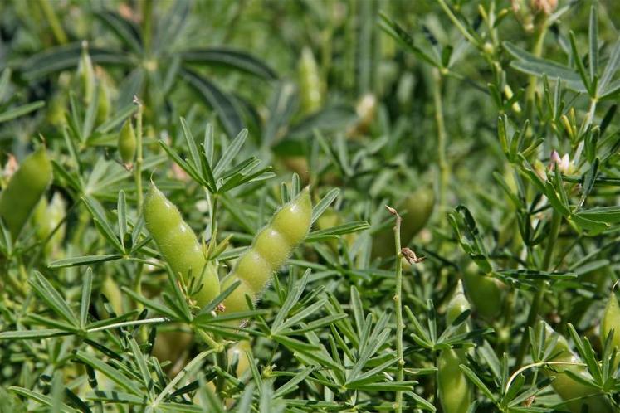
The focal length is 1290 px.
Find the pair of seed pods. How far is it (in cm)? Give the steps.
Location: (246, 264)
Endpoints: (158, 247), (291, 250)
Span in pixels = √((291 - 158)² + (250 - 247)²) = 133 px
Physical span ≈ 4.2 cm
Distance from the camera = focal length × physical span / span in pixels = 1290 × 4.2 / 133 = 40.7 cm
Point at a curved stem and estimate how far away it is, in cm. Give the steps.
Location: (441, 141)
Endpoints: (436, 70), (444, 222)
Span in pixels = √((444 - 436)² + (222 - 70)²) = 152 px
Physical span ≈ 6.9 cm
Distance from the camera = focal length × physical span / span in pixels = 1290 × 6.9 / 152 = 58.6 cm
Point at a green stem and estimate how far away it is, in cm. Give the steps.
Location: (541, 286)
Endpoints: (518, 366), (559, 213)
Span in pixels = √((559 - 518)² + (366 - 213)²) = 158 px
Physical span ≈ 5.4 cm
Distance from the camera = focal length × physical span / span in pixels = 1290 × 5.4 / 158 = 44.1 cm
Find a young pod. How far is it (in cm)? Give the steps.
Location: (268, 251)
Endpoints: (225, 311), (310, 196)
Span in pixels = √((310 - 225)² + (311 - 196)²) = 143 px
Physical span ≈ 4.5 cm
Distance from the camera = focal length × physical span / span in pixels = 1290 × 4.5 / 143 = 40.6 cm
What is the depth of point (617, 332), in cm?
41.9
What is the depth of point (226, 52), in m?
0.68
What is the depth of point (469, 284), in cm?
46.7
